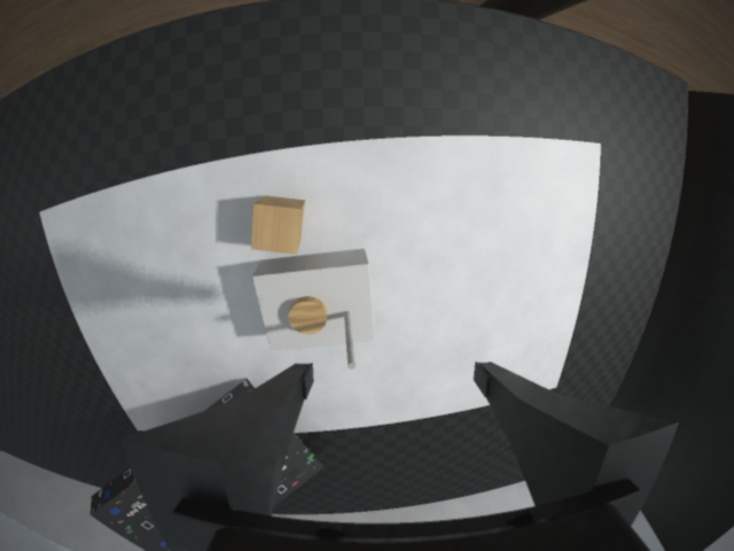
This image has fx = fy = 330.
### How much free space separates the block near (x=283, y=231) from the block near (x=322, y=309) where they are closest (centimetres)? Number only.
1.2

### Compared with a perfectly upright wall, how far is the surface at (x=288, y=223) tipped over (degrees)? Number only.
90

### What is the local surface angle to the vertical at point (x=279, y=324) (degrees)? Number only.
90

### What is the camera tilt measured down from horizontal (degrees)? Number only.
65

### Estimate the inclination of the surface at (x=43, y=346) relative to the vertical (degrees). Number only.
90

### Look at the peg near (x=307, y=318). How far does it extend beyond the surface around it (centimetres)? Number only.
0.8

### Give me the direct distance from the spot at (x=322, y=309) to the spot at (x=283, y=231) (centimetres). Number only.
6.1

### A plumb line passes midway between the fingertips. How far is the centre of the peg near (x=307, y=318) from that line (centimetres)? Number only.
5.3

